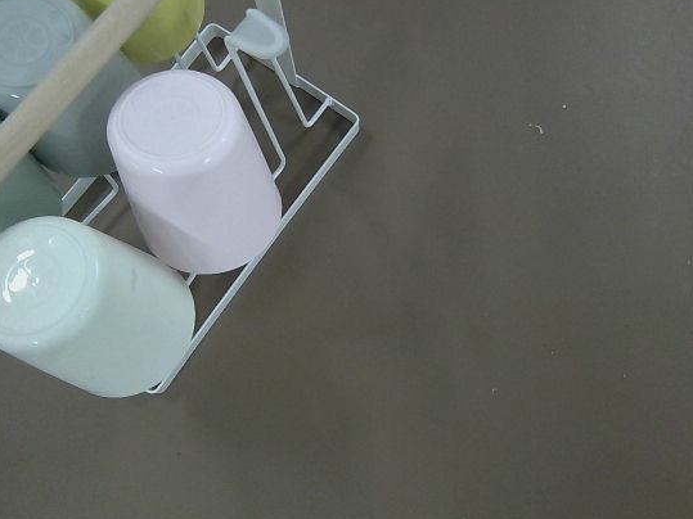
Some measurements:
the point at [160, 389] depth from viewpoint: 37.9cm
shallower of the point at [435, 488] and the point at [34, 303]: the point at [34, 303]
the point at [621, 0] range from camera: 44.0cm
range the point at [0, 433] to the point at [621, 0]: 52.1cm
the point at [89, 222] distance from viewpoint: 40.6cm
